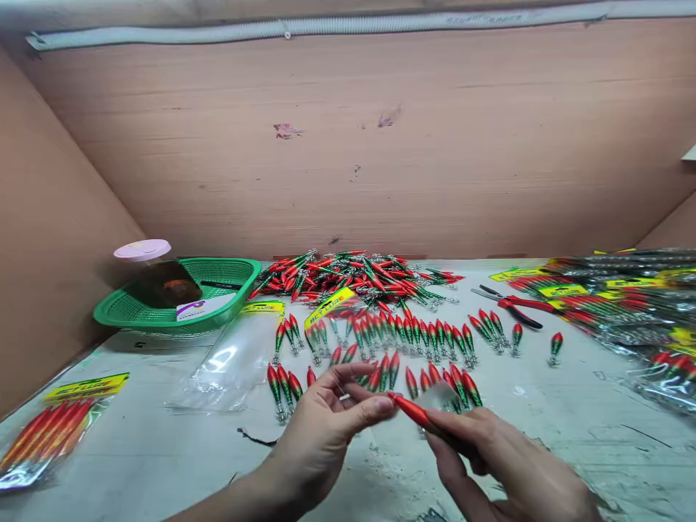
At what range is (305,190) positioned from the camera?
1.517 ft

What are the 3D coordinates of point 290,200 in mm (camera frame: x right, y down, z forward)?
(-122, -170, 476)

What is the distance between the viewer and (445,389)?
0.334 meters

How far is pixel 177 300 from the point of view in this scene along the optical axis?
50.1cm

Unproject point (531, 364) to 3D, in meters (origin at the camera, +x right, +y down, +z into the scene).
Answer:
(0.293, 0.220, 0.380)

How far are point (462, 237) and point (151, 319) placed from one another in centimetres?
75.1

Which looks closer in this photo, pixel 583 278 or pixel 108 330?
pixel 108 330

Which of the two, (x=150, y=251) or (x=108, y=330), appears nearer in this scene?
(x=150, y=251)

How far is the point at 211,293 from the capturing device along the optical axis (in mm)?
551

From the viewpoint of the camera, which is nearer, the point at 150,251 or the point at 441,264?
the point at 150,251

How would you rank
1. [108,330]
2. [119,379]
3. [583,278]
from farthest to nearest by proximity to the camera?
[583,278] > [108,330] > [119,379]

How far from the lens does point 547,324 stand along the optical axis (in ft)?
1.515

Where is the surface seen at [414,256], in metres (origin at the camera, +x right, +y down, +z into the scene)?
(0.169, -0.016, 0.596)

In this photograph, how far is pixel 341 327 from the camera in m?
0.445

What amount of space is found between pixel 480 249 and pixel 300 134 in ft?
1.725

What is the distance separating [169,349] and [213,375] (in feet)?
0.434

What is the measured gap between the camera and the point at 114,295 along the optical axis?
1.461 ft

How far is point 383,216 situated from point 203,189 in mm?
389

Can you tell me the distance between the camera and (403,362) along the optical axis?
14.82 inches

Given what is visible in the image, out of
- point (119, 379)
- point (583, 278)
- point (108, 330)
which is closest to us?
point (119, 379)

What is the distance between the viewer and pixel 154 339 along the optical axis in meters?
0.426

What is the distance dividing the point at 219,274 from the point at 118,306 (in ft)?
0.695

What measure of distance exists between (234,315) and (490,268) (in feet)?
2.133
